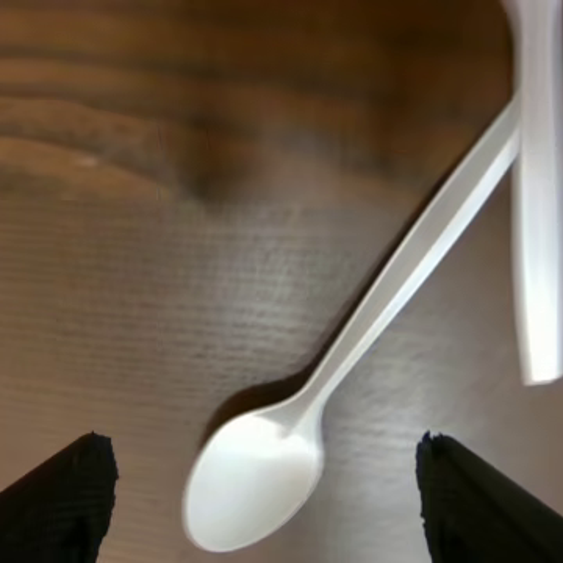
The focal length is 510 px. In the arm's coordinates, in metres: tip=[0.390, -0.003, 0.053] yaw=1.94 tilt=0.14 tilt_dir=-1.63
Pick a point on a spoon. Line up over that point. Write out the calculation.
Spoon: pixel (258, 466)
Where the gripper would land: (284, 317)
Gap right in the image ≈ -0.006 m
Gap up in the image ≈ -0.048 m
Image right, in the arm's axes = (cos(yaw), sin(yaw)) = (cos(1.94), sin(1.94)) = (-0.361, 0.933)
Image up, in the arm's axes = (-sin(yaw), cos(yaw)) = (-0.933, -0.361)
Move = gap right × image right + gap up × image up = -0.006 × (-0.361, 0.933) + (-0.048) × (-0.933, -0.361) = (0.047, 0.012) m
New position = tip + move = (0.390, -0.003) + (0.047, 0.012) = (0.437, 0.009) m
Length of the move = √(0.047² + 0.012²) = 0.049 m
Already lined up (within 0.02 m)? 0.049 ≥ 0.02, so no
